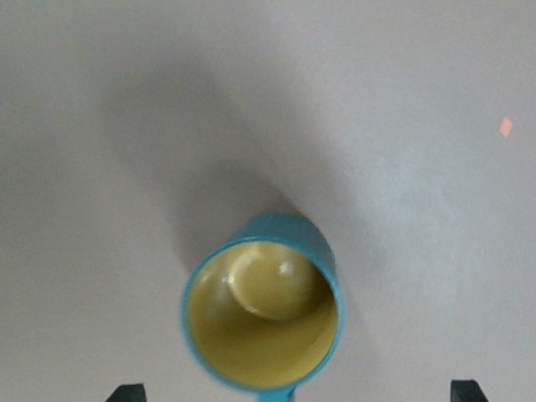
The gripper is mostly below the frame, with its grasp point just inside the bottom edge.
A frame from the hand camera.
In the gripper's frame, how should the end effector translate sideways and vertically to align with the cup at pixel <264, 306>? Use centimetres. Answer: Go 3.4 centimetres left and 3.0 centimetres down.
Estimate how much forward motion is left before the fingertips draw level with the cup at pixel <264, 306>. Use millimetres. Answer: Around 177 millimetres forward.
